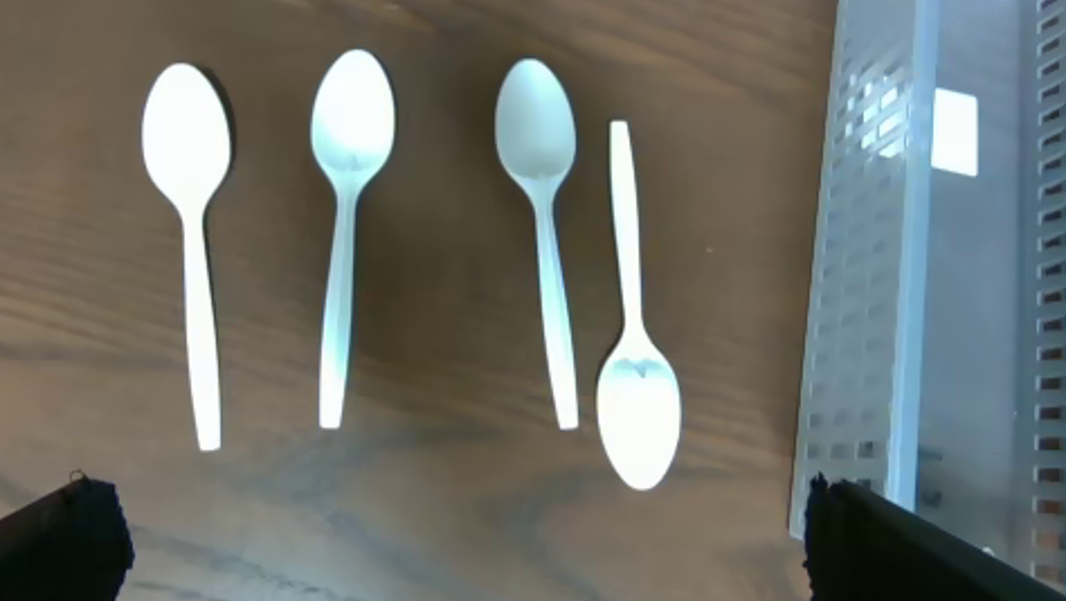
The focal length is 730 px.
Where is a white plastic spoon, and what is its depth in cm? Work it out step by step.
Position in the image: (185, 115)
Edges: (176, 64), (220, 414)
Size in the image = √((220 - 176)² + (414 - 64)²) = 353 px
True size ≈ 15.8 cm
Depth = focal length × true size / size in the image = 730 × 15.8 / 353 = 32.7 cm
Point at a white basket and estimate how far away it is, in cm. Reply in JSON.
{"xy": [988, 363], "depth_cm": 33.8}
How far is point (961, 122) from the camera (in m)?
0.367
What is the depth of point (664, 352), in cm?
32.8
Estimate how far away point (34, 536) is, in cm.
7.7
